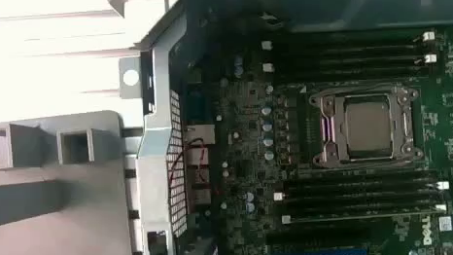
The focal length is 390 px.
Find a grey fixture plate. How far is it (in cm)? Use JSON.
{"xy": [84, 237], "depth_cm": 36.2}
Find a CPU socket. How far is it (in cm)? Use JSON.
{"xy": [366, 128], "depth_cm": 35.2}
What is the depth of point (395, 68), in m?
0.359
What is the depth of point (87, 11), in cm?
37.6
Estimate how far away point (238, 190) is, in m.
0.353
